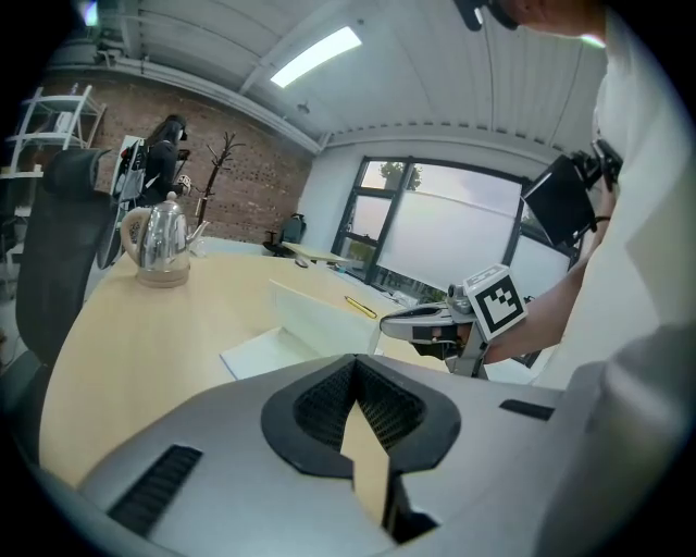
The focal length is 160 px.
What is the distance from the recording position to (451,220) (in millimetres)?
1967

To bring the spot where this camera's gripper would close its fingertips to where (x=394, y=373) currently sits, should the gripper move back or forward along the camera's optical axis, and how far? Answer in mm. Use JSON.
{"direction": "back", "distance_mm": 29}

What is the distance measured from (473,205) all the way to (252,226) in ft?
12.132

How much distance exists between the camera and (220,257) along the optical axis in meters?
0.613

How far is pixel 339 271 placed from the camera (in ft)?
9.303

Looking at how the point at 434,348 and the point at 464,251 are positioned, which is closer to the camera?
the point at 434,348

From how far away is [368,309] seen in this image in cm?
61.5

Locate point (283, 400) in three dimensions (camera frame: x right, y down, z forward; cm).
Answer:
(-2.8, 5.1, 5.5)

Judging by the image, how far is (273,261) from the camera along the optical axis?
2.702 feet

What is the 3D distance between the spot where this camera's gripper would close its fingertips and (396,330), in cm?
12.1

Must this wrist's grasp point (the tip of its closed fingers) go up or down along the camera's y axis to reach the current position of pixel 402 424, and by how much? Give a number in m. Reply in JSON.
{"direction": "down", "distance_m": 0.018}

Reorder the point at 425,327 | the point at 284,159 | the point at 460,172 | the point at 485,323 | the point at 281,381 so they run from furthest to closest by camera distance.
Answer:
1. the point at 284,159
2. the point at 460,172
3. the point at 425,327
4. the point at 485,323
5. the point at 281,381

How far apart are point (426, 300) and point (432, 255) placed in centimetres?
65.1

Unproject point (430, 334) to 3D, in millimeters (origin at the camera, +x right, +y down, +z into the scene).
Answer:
(101, 73, 191)

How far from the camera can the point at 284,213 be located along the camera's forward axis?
10.578 feet

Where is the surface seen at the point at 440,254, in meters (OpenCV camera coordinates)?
(1.227, -0.319, 2.064)

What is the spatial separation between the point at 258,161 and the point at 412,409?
11.997ft

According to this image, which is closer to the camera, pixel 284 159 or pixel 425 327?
pixel 425 327

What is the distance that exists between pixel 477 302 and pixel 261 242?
141.83 inches

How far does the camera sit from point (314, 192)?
3.163 m

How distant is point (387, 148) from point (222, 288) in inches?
124.83

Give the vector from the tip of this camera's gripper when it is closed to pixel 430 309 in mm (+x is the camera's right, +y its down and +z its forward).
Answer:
(111, -5, 121)

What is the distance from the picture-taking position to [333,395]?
0.263ft

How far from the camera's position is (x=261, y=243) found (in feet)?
10.103

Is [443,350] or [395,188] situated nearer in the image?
[443,350]

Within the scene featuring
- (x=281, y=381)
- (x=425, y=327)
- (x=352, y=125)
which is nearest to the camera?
(x=281, y=381)

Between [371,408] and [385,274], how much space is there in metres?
2.557
